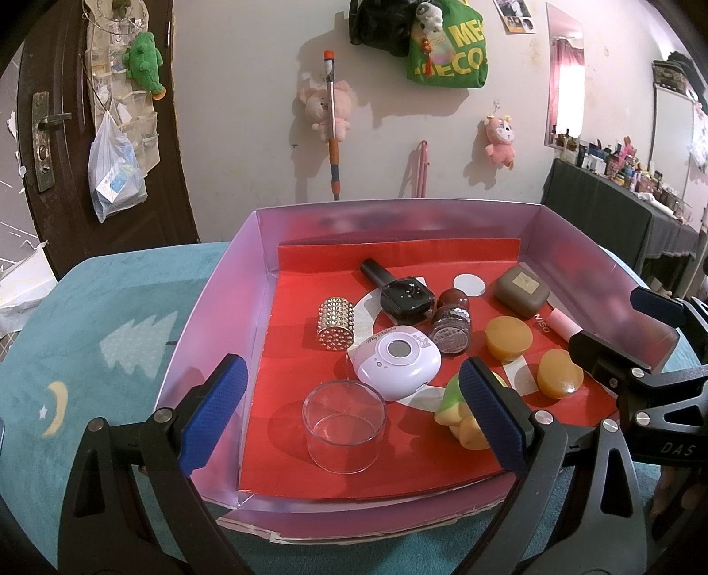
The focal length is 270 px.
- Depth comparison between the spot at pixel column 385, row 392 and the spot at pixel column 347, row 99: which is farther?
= spot at pixel column 347, row 99
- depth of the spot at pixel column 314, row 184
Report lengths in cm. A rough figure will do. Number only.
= 107
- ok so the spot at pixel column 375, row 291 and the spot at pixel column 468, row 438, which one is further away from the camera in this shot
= spot at pixel column 375, row 291
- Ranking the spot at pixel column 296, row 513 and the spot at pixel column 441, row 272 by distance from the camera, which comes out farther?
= spot at pixel column 441, row 272
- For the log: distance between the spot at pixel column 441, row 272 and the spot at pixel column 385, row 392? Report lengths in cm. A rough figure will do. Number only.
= 14
